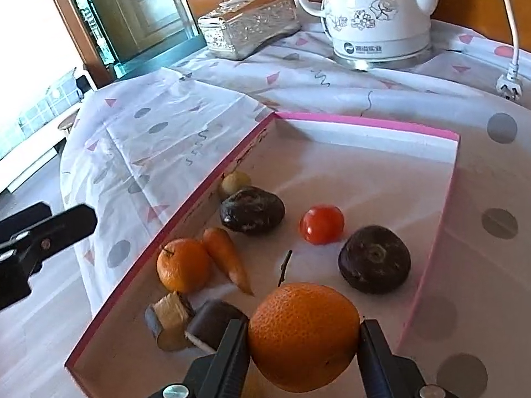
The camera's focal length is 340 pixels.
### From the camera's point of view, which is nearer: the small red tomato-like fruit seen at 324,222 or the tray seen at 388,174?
small red tomato-like fruit

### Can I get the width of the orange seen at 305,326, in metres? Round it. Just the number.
0.04

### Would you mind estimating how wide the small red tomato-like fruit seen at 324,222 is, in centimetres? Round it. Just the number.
3

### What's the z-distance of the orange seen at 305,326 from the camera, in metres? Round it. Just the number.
0.10

